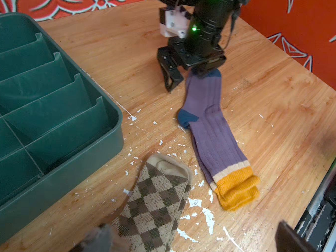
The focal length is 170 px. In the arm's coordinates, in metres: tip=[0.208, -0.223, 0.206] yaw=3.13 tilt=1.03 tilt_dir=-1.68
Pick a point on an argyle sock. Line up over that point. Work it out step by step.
Argyle sock: pixel (155, 211)
Where the gripper would land: (168, 242)
Gap right in the picture ~ -0.021 m
Gap up in the picture ~ 0.039 m
Picture right, in the arm's axes = (cos(yaw), sin(yaw)) = (cos(3.13), sin(3.13)) = (-1.000, 0.012)
Picture up, in the arm's axes = (-sin(yaw), cos(yaw)) = (-0.012, -1.000)
Move = gap right * picture right + gap up * picture up = -0.021 * (-1.000, 0.012) + 0.039 * (-0.012, -1.000) = (0.021, -0.039) m
New position = tip + move = (0.208, -0.223) + (0.021, -0.039) = (0.229, -0.262) m
Length of the move = sqrt(0.021**2 + (-0.039)**2) = 0.044 m
Lined up before moving (within 0.02 m)? 0.044 >= 0.02, so no
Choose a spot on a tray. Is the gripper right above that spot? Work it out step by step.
Tray: pixel (114, 136)
Where the gripper would land: (168, 242)
Gap right in the picture ~ -0.089 m
Gap up in the picture ~ 0.121 m
Picture right, in the arm's axes = (cos(yaw), sin(yaw)) = (cos(3.13), sin(3.13)) = (-1.000, 0.012)
Picture up, in the arm's axes = (-sin(yaw), cos(yaw)) = (-0.012, -1.000)
Move = gap right * picture right + gap up * picture up = -0.089 * (-1.000, 0.012) + 0.121 * (-0.012, -1.000) = (0.088, -0.122) m
New position = tip + move = (0.208, -0.223) + (0.088, -0.122) = (0.296, -0.345) m
Length of the move = sqrt(0.088**2 + (-0.122)**2) = 0.150 m
Lined up (within 0.02 m)? 0.150 >= 0.02, so no
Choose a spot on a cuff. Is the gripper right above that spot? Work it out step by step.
Cuff: pixel (238, 188)
Where the gripper would land: (168, 242)
Gap right in the picture ~ 0.119 m
Gap up in the picture ~ 0.077 m
Picture right, in the arm's axes = (cos(yaw), sin(yaw)) = (cos(3.13), sin(3.13)) = (-1.000, 0.012)
Picture up, in the arm's axes = (-sin(yaw), cos(yaw)) = (-0.012, -1.000)
Move = gap right * picture right + gap up * picture up = 0.119 * (-1.000, 0.012) + 0.077 * (-0.012, -1.000) = (-0.120, -0.076) m
New position = tip + move = (0.208, -0.223) + (-0.120, -0.076) = (0.088, -0.299) m
Length of the move = sqrt((-0.120)**2 + (-0.076)**2) = 0.142 m
Lined up (within 0.02 m)? 0.142 >= 0.02, so no
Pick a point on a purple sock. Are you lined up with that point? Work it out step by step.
Purple sock: pixel (212, 132)
Where the gripper would land: (168, 242)
Gap right in the picture ~ 0.079 m
Gap up in the picture ~ 0.185 m
Picture right, in the arm's axes = (cos(yaw), sin(yaw)) = (cos(3.13), sin(3.13)) = (-1.000, 0.012)
Picture up, in the arm's axes = (-sin(yaw), cos(yaw)) = (-0.012, -1.000)
Move = gap right * picture right + gap up * picture up = 0.079 * (-1.000, 0.012) + 0.185 * (-0.012, -1.000) = (-0.081, -0.184) m
New position = tip + move = (0.208, -0.223) + (-0.081, -0.184) = (0.127, -0.407) m
Length of the move = sqrt((-0.081)**2 + (-0.184)**2) = 0.201 m
Lined up (within 0.02 m)? 0.201 >= 0.02, so no
